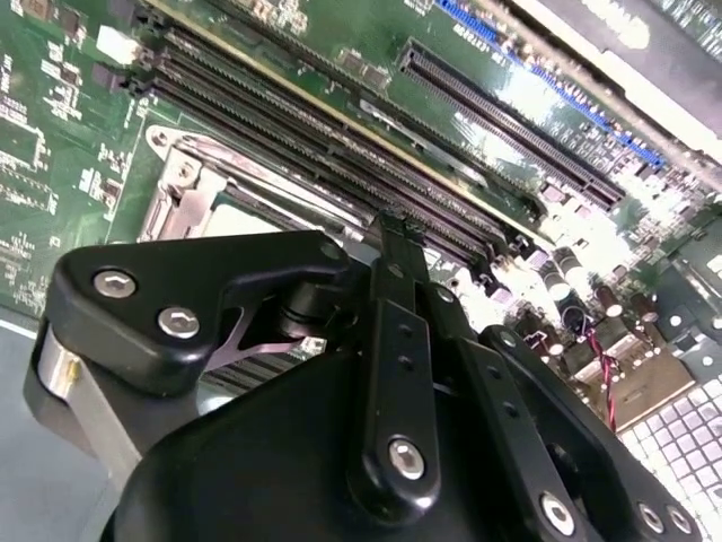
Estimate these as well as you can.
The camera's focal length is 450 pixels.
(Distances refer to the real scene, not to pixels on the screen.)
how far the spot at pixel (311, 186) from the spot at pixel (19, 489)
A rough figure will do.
The distance separating the spot at pixel (311, 186) and the spot at pixel (19, 489) is roughly 29 centimeters.
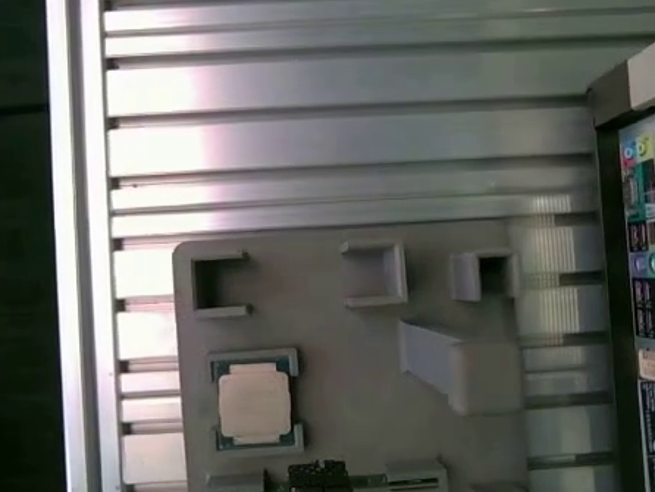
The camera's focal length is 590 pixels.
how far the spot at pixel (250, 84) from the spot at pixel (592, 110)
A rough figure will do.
The distance separating the spot at pixel (250, 84) and the spot at pixel (592, 110) is roughly 22 centimeters.
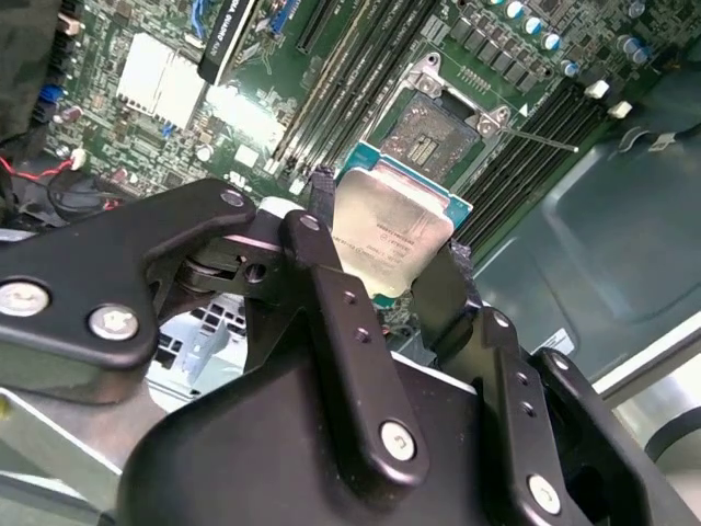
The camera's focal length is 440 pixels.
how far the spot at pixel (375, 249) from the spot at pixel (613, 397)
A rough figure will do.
The distance separating the spot at pixel (375, 249) and the spot at pixel (613, 397) is roughly 13 centimeters.
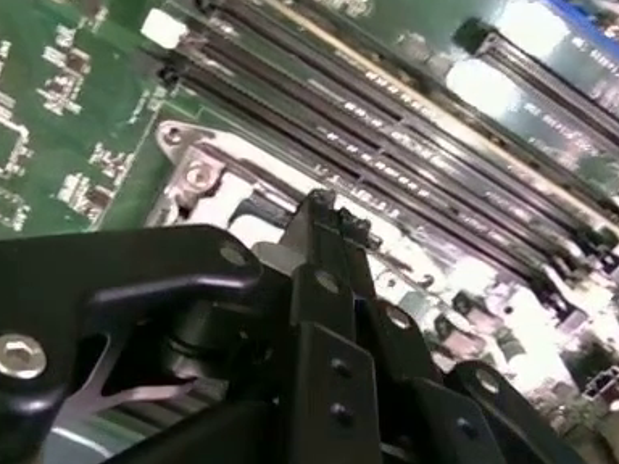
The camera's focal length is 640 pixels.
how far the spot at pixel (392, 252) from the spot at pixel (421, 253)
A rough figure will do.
The distance separating the spot at pixel (392, 252) and the spot at pixel (421, 253) is roughly 1 centimeter.
